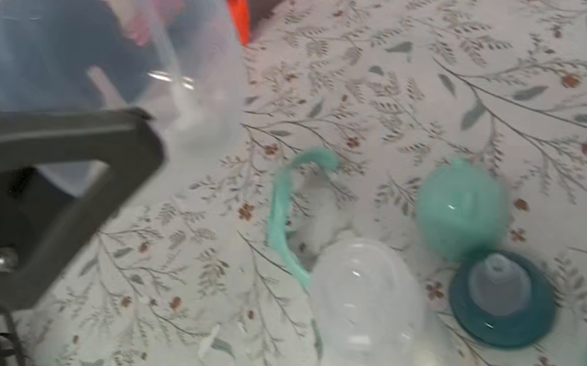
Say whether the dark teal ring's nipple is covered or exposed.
The nipple is exposed, with no cap over it.
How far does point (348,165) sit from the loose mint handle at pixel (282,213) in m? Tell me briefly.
0.106 meters
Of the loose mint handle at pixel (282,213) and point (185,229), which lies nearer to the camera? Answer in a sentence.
The loose mint handle at pixel (282,213) is closest.
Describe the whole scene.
Parts that look like pieces of a baby bottle, in clear plastic, mint green and dark teal, lie on a pale cloth printed with leafy sprigs and small brown flowers. A dark gripper part reaches in from the left, with a large translucent container behind it at the top left. The picture is somewhat blurry.
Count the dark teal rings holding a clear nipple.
Just one
